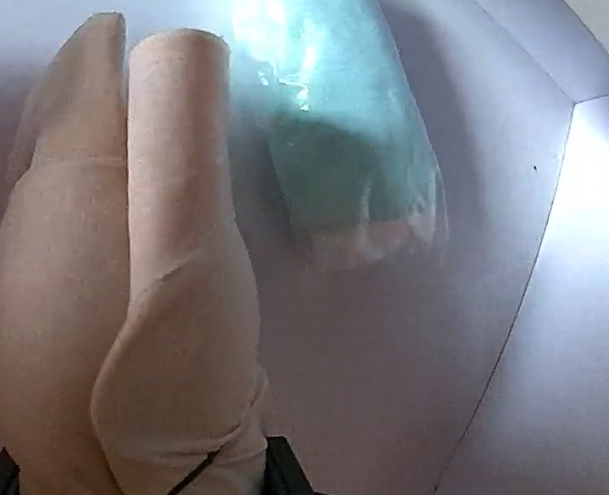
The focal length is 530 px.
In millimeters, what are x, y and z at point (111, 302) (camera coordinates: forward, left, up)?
(83, 32, -9)

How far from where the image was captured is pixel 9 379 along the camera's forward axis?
77 mm

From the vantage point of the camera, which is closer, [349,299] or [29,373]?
[29,373]

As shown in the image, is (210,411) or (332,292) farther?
(332,292)

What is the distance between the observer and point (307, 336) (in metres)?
0.19

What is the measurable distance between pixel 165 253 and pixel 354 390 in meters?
0.13

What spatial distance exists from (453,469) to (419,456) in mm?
19

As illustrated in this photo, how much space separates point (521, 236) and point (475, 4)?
115mm

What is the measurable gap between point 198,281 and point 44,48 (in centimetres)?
12.0

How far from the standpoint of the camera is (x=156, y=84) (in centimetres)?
9.1

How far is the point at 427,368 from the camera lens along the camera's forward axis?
0.21 meters

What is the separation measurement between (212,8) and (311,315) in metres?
0.12

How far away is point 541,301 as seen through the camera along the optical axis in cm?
22.8

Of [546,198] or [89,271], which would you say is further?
[546,198]

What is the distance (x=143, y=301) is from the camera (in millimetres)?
82

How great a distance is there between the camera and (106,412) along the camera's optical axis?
7.8cm

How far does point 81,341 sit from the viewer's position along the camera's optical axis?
0.264ft

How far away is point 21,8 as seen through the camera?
151 mm

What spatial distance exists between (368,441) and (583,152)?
0.19 metres

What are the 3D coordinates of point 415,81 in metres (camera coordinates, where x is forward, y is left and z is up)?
(0.216, -0.051, 0.070)

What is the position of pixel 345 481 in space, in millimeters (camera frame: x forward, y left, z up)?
(189, -20, -88)
